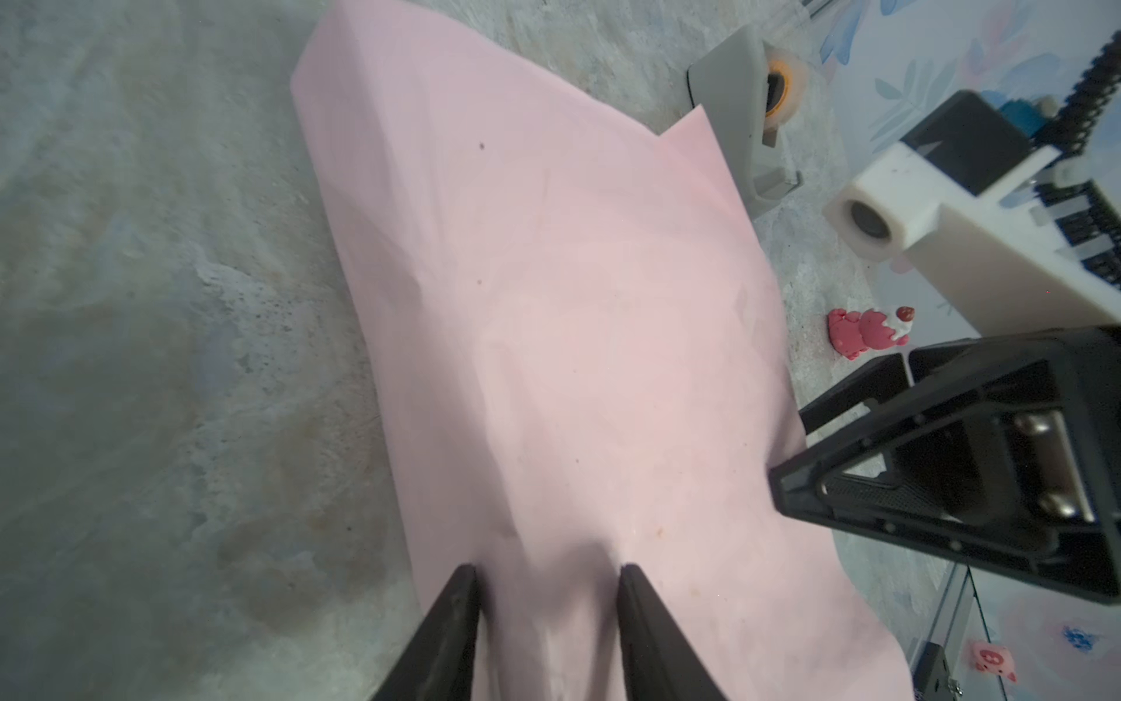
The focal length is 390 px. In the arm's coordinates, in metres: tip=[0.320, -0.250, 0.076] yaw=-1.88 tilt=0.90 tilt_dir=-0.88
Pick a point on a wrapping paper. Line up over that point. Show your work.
Wrapping paper: at (562, 281)
Spot straight below the gripper: (553, 578)
Error right in the image ≈ -0.004 m
Error up in the image ≈ 0.068 m
Image right, in the arm's axes = (cos(yaw), sin(yaw)) = (cos(-1.88), sin(-1.88)) = (-0.304, -0.953)
Image up, in the arm's axes = (-sin(yaw), cos(yaw)) = (0.953, -0.304)
Move = error right × image right + error up × image up = -0.004 × (-0.304, -0.953) + 0.068 × (0.953, -0.304) = (0.066, -0.017) m
Target = tip + move = (0.320, -0.250) + (0.066, -0.017) = (0.386, -0.267) m
Distance to move = √(0.066² + (-0.017)²) = 0.068 m
Lined up to begin with (within 0.02 m)? 0.068 ≥ 0.02, so no
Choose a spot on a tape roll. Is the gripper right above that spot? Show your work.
Tape roll: at (788, 74)
Spot straight below the gripper: (553, 578)
Error right in the image ≈ 0.197 m
Error up in the image ≈ 0.270 m
Image right, in the arm's axes = (cos(yaw), sin(yaw)) = (cos(-1.88), sin(-1.88)) = (-0.304, -0.953)
Image up, in the arm's axes = (-sin(yaw), cos(yaw)) = (0.953, -0.304)
Move = error right × image right + error up × image up = 0.197 × (-0.304, -0.953) + 0.270 × (0.953, -0.304) = (0.197, -0.270) m
Target = tip + move = (0.320, -0.250) + (0.197, -0.270) = (0.517, -0.520) m
Distance to move = √(0.197² + (-0.270)²) = 0.334 m
Lined up (within 0.02 m)? 0.334 ≥ 0.02, so no
